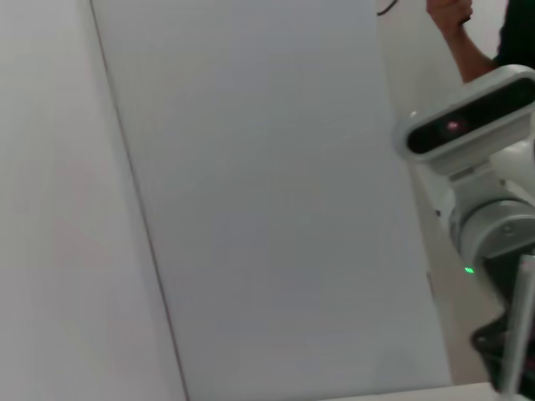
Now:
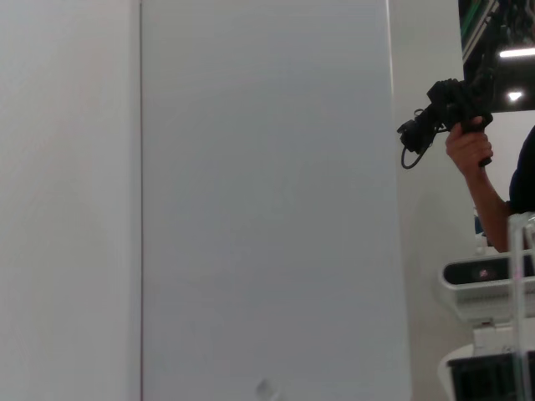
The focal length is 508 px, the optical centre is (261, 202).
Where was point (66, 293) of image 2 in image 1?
[62, 231]
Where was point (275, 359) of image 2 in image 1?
[288, 258]
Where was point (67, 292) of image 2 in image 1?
[62, 230]
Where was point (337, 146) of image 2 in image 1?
[315, 27]
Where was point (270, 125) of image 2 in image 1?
[240, 17]
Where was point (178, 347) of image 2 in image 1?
[191, 262]
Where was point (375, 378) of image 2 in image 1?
[389, 258]
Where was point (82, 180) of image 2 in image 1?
[50, 113]
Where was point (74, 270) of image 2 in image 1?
[65, 206]
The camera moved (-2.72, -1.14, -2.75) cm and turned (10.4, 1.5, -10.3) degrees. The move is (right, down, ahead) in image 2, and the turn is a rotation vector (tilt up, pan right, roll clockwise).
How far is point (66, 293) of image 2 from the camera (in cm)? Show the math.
Match in image 1: (62, 231)
Lens distortion: small
Corrected for the turn = (62, 231) rotated by (-10.4, -1.5, 10.3) degrees = (32, 287)
Disparity in x = 32 - 66 = -34 px
Pixels from centre = 32 - 261 = -229 px
Depth = (focal length * move right - pixels from centre * move ahead) / disparity = (508 * (-2.72) - (-229) * (-2.75)) / (-34) = (-1381.76 - 629.75) / (-34) = -2011.51 / (-34) = 59.2 cm
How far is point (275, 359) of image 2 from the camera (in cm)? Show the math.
Match in image 1: (288, 258)
Lens distortion: small
Corrected for the turn = (288, 258) rotated by (-10.4, -1.5, 10.3) degrees = (256, 357)
Disparity in x = 256 - 275 = -19 px
Pixels from centre = 256 - 261 = -5 px
Depth = (focal length * move right - pixels from centre * move ahead) / disparity = (508 * (-2.72) - (-5) * (-2.75)) / (-19) = (-1381.76 - 13.75) / (-19) = -1395.51 / (-19) = 73.4 cm
